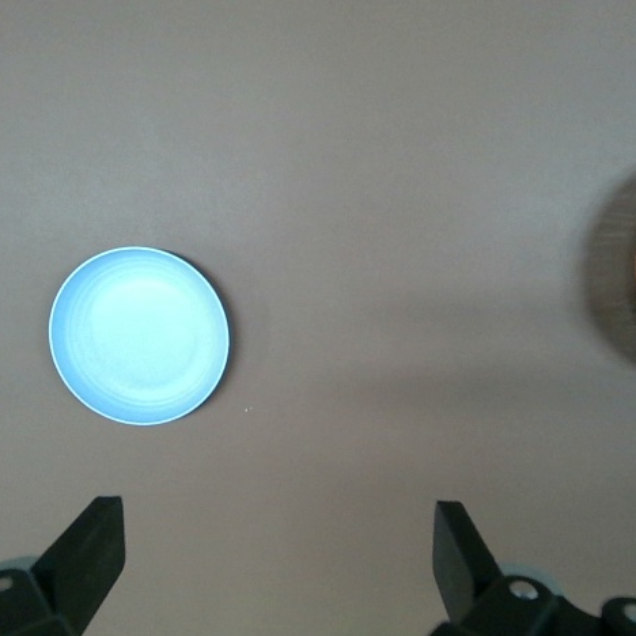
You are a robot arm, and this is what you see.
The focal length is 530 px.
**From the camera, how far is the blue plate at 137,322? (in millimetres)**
about 598 mm

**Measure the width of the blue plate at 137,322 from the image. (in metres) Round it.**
about 0.20 m

